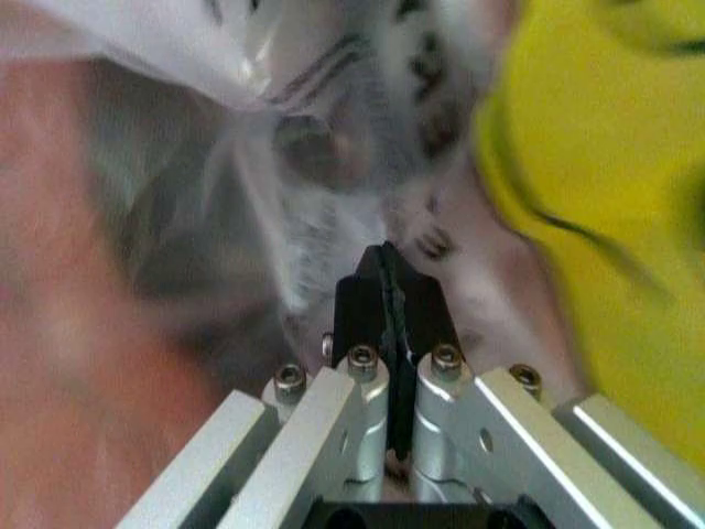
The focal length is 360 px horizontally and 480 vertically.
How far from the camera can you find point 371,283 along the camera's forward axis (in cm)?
11.8
